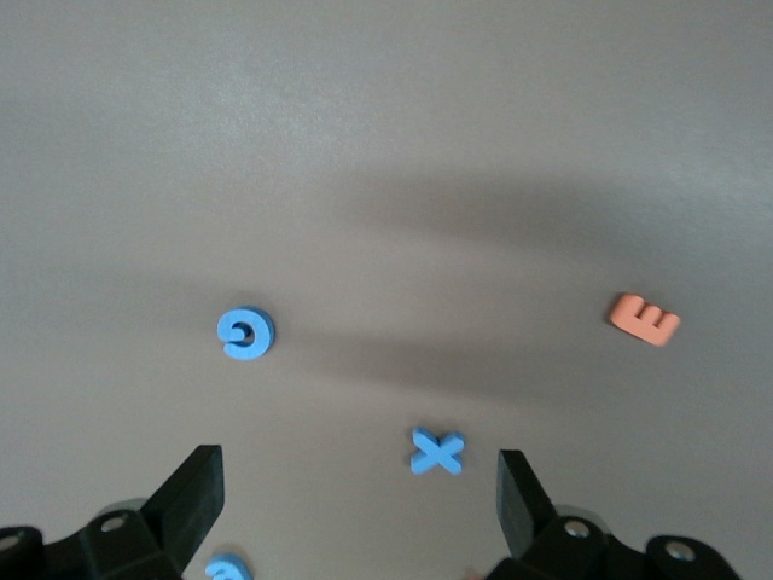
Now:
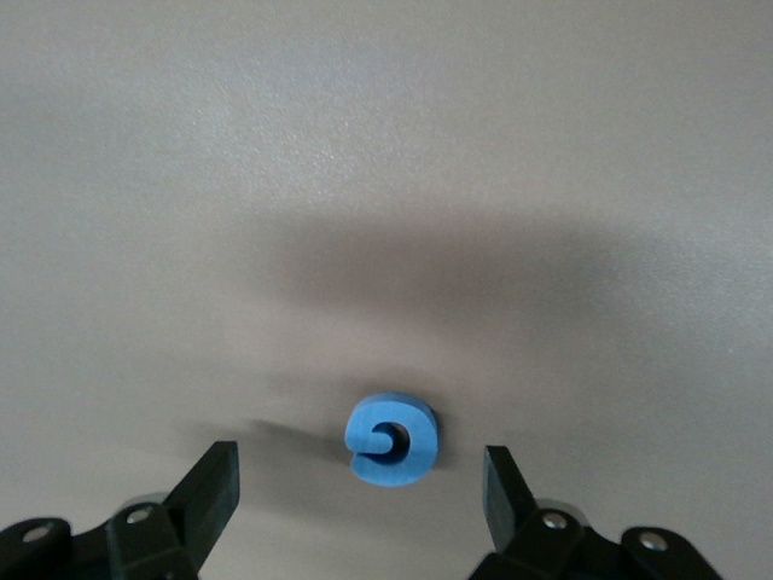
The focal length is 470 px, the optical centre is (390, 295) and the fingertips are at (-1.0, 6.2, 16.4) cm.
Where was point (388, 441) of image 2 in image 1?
[242, 334]
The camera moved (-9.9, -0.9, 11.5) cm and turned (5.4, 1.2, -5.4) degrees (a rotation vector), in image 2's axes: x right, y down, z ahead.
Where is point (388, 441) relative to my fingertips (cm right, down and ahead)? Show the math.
In image 1: (242, 334)
Lens distortion: small
Without the rotation = (242, 334) rotated by (-5.4, -1.2, 5.4) degrees = (224, 365)
Shift in x = 224 - 388 = -164 px
Pixels from centre = 224 - 390 = -166 px
Depth = (focal length × move right - pixels from centre × move ahead) / shift = (470 × (-9.9) - (-166) × 11.5) / (-164) = (-4653 - (-1909)) / (-164) = -2744 / (-164) = 16.7 cm
Right of the camera = (x - centre x) × depth / focal length = (388 - 390) × 16.7 / 470 = -0.1 cm
Down from the camera = (y - centre y) × depth / focal length = (441 - 295) × 16.7 / 470 = 5.2 cm
Offset = (right, down, depth) - fingertips = (-0.1, 5.2, 16.7) - (-1.0, 6.2, 16.4) = (0.9, -1.0, 0.3) cm
Between the fingers? yes
